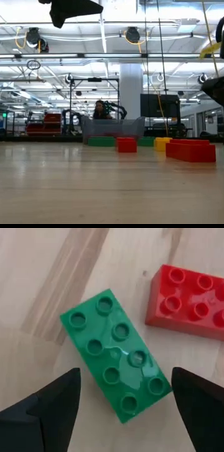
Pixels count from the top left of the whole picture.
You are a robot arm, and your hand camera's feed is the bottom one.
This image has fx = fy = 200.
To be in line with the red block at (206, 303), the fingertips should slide 4.4 centimetres right.
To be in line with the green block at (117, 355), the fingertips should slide 0.5 centimetres left.
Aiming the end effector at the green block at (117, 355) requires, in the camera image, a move up.
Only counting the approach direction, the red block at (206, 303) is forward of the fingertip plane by 1.6 centimetres.
